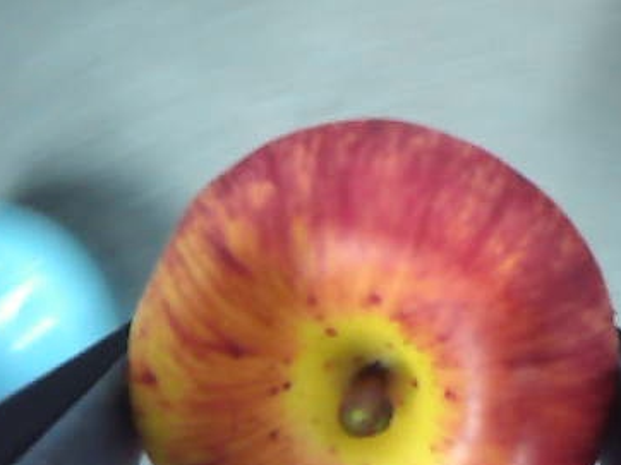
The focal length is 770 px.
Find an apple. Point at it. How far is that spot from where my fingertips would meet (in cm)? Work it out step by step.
Where the fingertips would meet: pixel (375, 335), depth ≈ 13.4 cm
Apple: pixel (371, 352), depth ≈ 9.6 cm
Ahead = object depth - fingertip depth = 9.6 - 13.4 = -3.8 cm
Right of the fingertips ≈ 0.0 cm
Down from the fingertips ≈ -0.5 cm
Total distance = sqrt(ahead^2 + right^2 + down^2) = sqrt((-3.8)^2 + 0.0^2 + (-0.5)^2) = 3.8 cm
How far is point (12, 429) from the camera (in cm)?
8.9
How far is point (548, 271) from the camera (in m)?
0.098
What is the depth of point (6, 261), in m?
0.358
